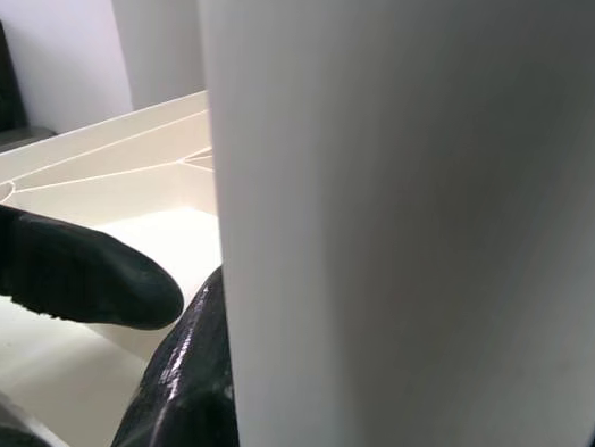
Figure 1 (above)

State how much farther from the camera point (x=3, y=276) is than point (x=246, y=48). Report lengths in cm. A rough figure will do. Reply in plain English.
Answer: The distance from the camera to point (x=3, y=276) exceeds that to point (x=246, y=48) by 9 centimeters.
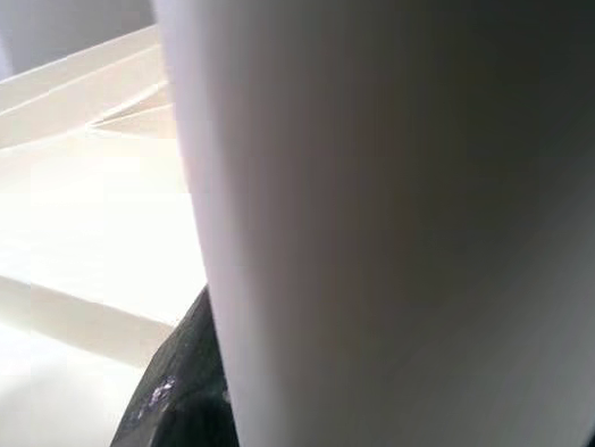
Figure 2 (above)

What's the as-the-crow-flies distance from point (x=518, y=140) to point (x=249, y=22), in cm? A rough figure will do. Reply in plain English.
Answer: The actual distance between point (x=518, y=140) and point (x=249, y=22) is close to 3 centimeters.
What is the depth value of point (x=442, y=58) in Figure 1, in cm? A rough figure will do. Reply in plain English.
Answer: Along the camera's viewing axis, point (x=442, y=58) in Figure 1 is 4 centimeters out.
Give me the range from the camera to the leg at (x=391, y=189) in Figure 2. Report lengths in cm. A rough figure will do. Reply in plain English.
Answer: The distance from the camera to the leg at (x=391, y=189) in Figure 2 is 4 centimeters.
